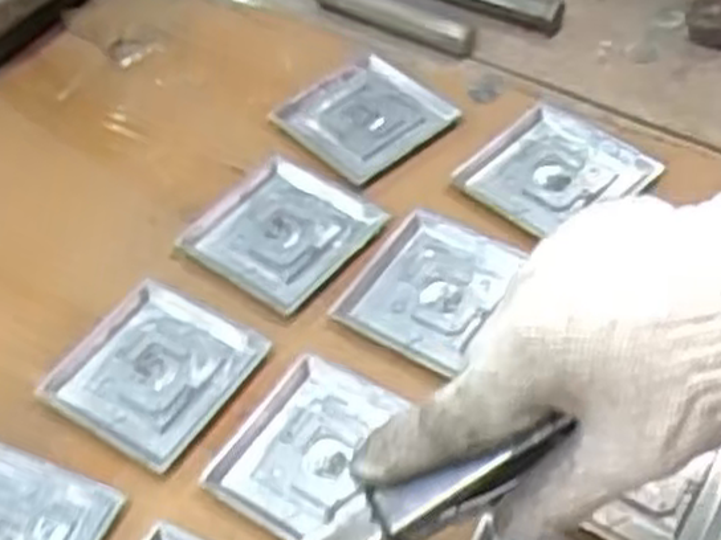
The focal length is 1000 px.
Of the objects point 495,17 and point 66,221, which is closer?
point 66,221

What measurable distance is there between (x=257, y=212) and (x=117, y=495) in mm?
194

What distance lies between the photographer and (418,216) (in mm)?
570

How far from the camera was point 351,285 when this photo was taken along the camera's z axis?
0.55m

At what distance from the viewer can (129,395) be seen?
511 millimetres

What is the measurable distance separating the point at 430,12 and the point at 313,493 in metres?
0.37

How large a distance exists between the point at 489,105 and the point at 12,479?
36.1 cm

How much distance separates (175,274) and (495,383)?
273mm

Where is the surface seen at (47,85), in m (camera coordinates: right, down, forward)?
(-0.221, -0.130, 0.698)

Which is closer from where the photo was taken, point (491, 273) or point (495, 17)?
point (491, 273)

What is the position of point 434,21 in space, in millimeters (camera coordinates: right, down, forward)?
(51, -172, 693)

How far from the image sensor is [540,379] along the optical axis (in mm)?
336

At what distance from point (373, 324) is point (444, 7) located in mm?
281

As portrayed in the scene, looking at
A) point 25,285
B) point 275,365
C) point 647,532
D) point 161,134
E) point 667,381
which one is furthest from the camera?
point 161,134

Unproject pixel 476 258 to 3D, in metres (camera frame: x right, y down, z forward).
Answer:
(0.064, -0.006, 0.551)

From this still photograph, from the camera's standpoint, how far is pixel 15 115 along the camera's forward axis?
67.9 cm

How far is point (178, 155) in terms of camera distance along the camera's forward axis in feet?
2.11

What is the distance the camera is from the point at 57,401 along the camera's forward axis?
0.51 metres

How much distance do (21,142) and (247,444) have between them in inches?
11.69

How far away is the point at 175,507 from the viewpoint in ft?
1.53

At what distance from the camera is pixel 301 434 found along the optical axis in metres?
0.49

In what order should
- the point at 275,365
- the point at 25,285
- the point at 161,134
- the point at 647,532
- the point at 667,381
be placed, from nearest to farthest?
1. the point at 667,381
2. the point at 647,532
3. the point at 275,365
4. the point at 25,285
5. the point at 161,134
